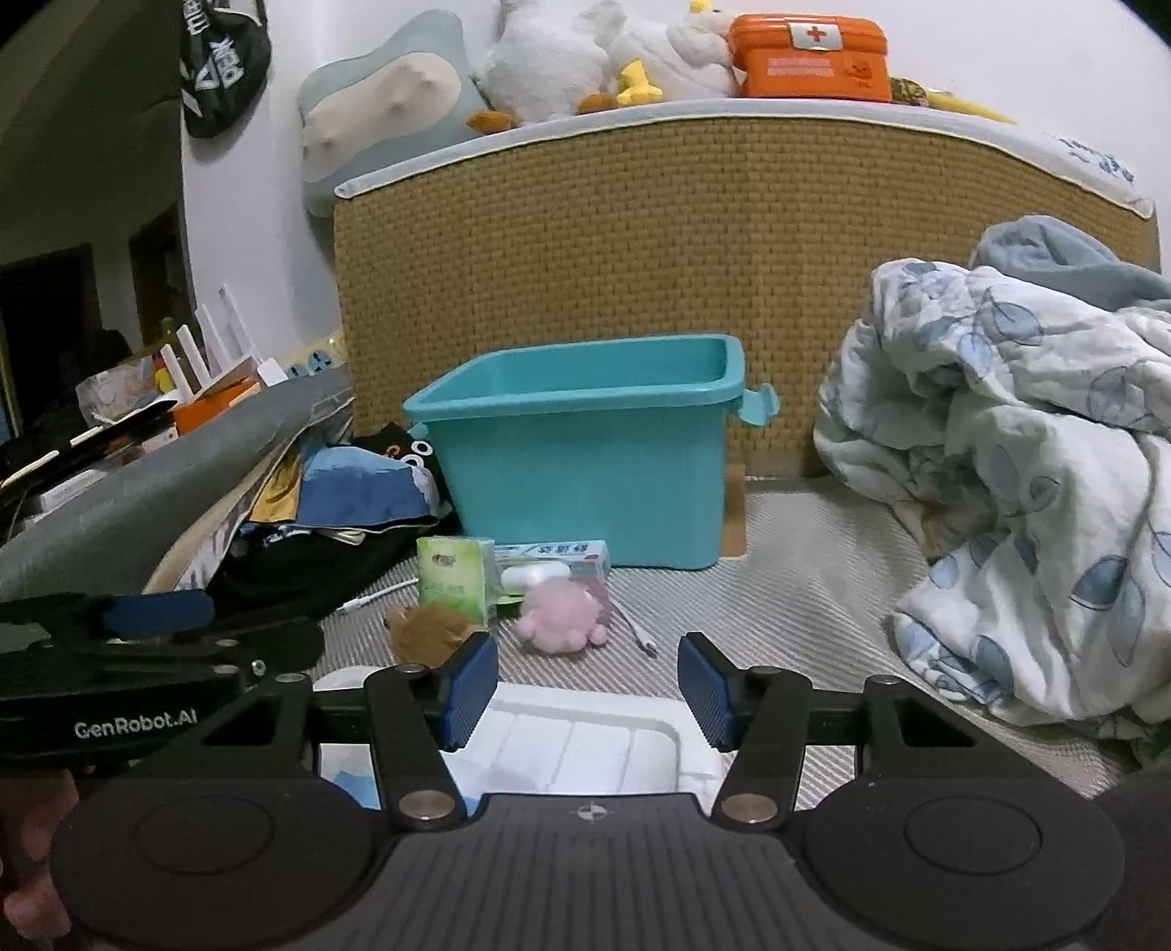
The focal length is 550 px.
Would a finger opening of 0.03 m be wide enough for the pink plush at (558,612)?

no

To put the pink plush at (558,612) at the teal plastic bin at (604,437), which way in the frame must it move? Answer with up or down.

up

